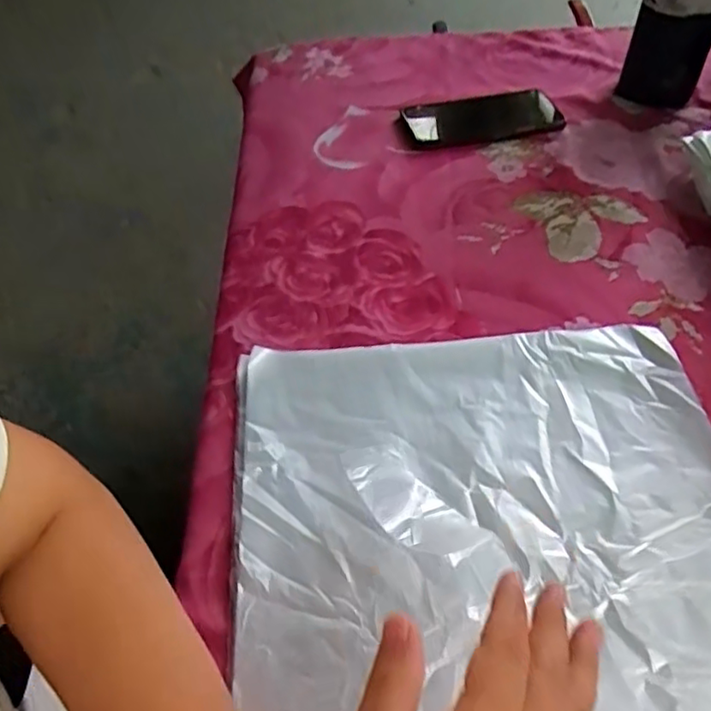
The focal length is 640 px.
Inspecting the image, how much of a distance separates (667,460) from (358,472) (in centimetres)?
20.1

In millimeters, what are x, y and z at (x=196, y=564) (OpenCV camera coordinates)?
(-95, 125, 379)

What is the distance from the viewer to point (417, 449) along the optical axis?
425 millimetres

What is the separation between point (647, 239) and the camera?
542mm

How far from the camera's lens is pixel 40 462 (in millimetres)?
304

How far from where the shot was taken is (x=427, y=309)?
0.505 metres

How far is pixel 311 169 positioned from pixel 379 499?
1.189 feet

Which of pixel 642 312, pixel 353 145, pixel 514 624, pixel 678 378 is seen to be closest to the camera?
pixel 514 624

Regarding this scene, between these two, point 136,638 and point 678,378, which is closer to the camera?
point 136,638

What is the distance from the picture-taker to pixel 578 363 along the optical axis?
46.2 centimetres

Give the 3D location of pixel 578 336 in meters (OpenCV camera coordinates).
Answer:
(0.166, -0.014, 0.474)

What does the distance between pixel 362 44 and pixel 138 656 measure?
26.14 inches

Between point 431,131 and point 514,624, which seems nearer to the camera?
point 514,624

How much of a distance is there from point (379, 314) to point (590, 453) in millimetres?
187

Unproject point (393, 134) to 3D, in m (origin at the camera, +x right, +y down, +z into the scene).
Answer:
(0.039, -0.223, 0.644)

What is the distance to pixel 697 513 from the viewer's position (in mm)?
385

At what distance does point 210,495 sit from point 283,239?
9.56 inches

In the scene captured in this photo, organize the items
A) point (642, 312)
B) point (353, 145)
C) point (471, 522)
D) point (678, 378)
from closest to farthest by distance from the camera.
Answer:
point (471, 522) < point (678, 378) < point (642, 312) < point (353, 145)

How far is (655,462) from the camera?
1.344 feet

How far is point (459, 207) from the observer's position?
0.576m

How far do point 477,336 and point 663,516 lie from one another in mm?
175

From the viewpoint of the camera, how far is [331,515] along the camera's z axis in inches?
15.56
